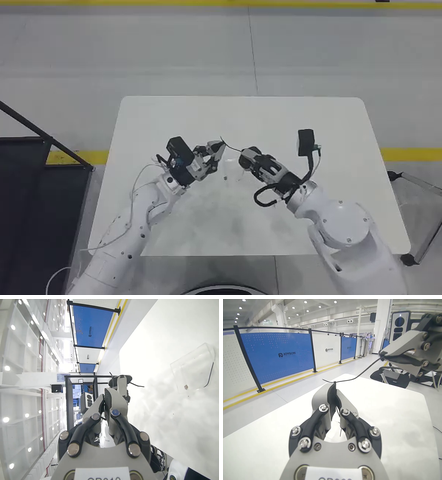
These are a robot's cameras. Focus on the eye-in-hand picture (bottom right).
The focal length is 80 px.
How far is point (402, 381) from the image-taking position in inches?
35.61

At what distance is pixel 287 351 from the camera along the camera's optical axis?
177.9 centimetres

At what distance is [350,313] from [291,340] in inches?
182.05

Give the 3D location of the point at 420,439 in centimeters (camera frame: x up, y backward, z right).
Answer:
(-17.0, -24.4, 28.8)

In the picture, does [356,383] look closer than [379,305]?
Yes

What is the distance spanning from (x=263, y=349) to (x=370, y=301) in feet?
17.528

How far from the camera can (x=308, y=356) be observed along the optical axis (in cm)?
221.6

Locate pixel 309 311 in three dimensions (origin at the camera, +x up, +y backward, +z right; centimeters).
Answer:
(489.5, -482.1, -158.5)

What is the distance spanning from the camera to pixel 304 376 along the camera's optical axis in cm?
225.5

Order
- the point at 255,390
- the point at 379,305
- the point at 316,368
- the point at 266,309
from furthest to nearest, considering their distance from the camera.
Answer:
the point at 266,309, the point at 379,305, the point at 316,368, the point at 255,390

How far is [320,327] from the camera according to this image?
5090mm

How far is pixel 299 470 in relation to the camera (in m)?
0.046

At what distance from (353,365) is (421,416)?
10.228ft

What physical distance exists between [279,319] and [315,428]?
5839 millimetres

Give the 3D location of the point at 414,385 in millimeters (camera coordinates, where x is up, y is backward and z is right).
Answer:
(109, -1863, 1929)

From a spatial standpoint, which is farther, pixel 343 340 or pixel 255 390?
pixel 343 340

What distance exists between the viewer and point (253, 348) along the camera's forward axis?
1.331 metres

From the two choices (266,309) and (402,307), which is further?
(266,309)

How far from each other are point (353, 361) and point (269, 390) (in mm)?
3417

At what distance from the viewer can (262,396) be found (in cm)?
145.8

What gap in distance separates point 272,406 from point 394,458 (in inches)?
60.11

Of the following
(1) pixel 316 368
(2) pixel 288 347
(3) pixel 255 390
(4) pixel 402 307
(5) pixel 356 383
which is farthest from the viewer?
(4) pixel 402 307

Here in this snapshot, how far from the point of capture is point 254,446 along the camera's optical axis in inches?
9.12
